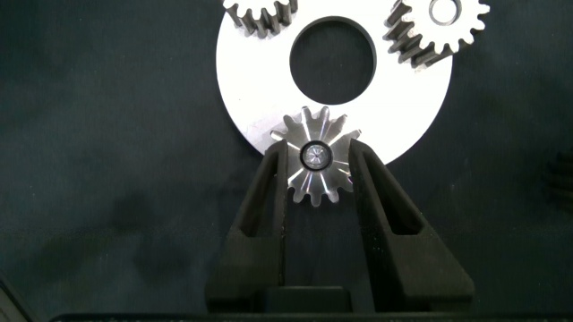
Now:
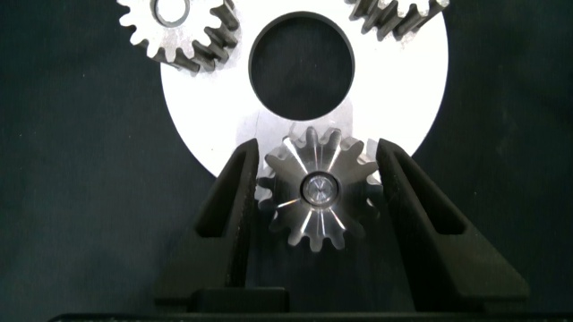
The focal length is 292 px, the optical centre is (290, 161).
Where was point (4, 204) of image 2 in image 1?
[44, 75]
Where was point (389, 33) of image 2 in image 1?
[408, 59]
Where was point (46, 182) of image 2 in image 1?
[87, 70]
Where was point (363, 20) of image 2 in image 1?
[392, 42]
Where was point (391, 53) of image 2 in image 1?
[404, 76]
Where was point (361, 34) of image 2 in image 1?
[387, 53]
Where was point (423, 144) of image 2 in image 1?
[401, 157]
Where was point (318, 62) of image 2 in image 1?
[345, 62]
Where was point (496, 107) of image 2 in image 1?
[465, 151]
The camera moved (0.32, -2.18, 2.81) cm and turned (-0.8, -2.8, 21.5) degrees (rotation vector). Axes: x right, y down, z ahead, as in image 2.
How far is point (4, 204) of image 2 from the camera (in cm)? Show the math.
Match in image 1: (44, 75)
Lens distortion: small
With the camera's turn undone = (44, 75) rotated by (0.8, 2.8, -21.5) degrees = (52, 164)
Disparity in x = 52 - 4 = 48 px
Pixels from centre = 52 - 290 = -238 px
Depth = (focal length * move right - pixels from centre * move ahead) / disparity = (292 * 0.32 - (-238) * 2.81) / 48 = (93.44 - (-668.78)) / 48 = 762.22 / 48 = 15.9 cm
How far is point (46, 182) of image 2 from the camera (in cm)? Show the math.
Match in image 1: (87, 70)
Lens distortion: small
With the camera's turn undone = (87, 70) rotated by (0.8, 2.8, -21.5) degrees = (88, 145)
Disparity in x = 88 - 46 = 42 px
Pixels from centre = 88 - 290 = -202 px
Depth = (focal length * move right - pixels from centre * move ahead) / disparity = (292 * 0.32 - (-202) * 2.81) / 42 = (93.44 - (-567.62)) / 42 = 661.06 / 42 = 15.7 cm
